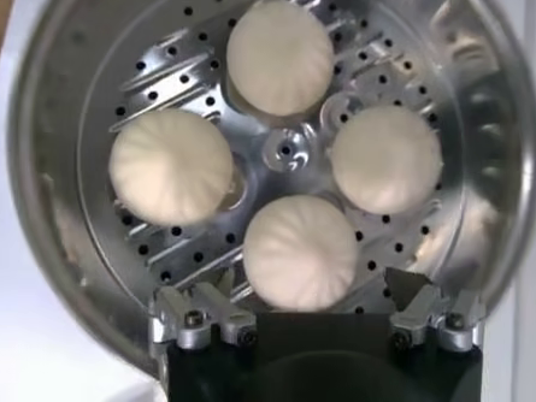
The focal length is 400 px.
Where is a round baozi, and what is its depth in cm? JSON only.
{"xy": [171, 164], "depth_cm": 23.2}
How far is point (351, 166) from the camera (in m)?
0.263
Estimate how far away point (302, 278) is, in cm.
23.3
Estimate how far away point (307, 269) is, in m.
0.233
